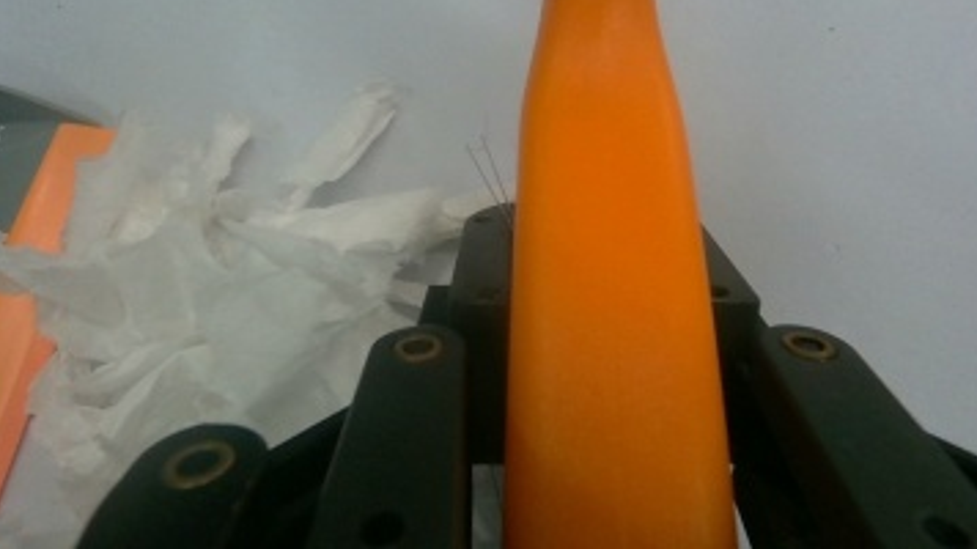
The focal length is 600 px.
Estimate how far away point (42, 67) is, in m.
0.17
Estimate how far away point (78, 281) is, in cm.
11.4
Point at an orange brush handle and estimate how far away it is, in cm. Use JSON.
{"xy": [618, 468], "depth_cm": 6.4}
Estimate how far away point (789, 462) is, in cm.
6.1
